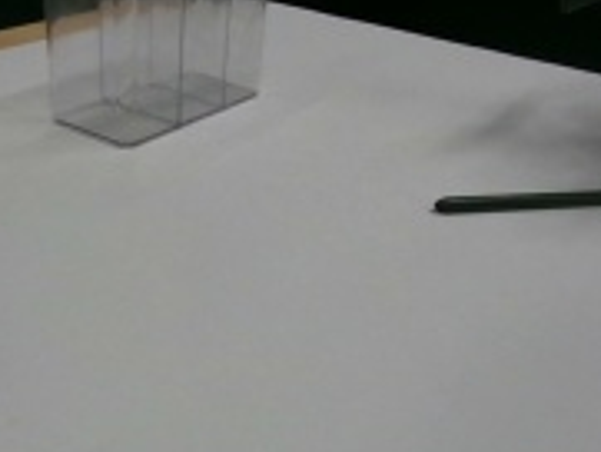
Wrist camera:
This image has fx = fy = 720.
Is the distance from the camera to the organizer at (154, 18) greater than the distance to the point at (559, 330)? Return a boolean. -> True
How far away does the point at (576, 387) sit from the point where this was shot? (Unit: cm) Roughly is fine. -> 25cm
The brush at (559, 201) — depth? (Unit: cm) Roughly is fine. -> 37cm
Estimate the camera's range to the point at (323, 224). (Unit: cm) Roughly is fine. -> 33cm
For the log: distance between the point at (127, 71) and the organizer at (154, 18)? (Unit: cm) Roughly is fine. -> 3cm
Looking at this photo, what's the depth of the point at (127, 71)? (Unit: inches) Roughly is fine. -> 15in
